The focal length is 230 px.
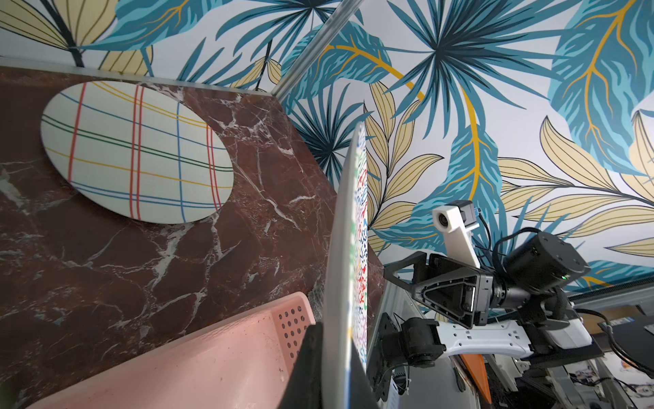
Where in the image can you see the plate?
(339, 283)

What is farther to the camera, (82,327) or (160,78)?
(160,78)

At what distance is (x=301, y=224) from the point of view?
0.587m

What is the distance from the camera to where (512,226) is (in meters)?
0.661

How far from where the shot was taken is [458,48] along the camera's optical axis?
0.595 metres

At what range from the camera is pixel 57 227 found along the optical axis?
26.2cm

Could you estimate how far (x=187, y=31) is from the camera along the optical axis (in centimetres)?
44.8

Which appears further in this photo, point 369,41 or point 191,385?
point 369,41

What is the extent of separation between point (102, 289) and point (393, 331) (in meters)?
0.643

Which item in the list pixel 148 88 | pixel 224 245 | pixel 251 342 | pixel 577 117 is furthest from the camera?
pixel 577 117

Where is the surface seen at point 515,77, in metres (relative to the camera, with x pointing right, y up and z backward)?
(0.467, 0.291, -0.564)

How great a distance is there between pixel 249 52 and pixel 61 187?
494 millimetres

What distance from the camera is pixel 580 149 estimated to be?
554mm

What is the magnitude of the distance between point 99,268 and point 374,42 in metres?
0.769

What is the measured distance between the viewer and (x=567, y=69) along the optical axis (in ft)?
1.715

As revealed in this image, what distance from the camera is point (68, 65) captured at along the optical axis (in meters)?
0.364

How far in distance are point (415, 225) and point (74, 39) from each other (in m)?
0.864

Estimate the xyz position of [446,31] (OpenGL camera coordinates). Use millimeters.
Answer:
(311, 419, -595)
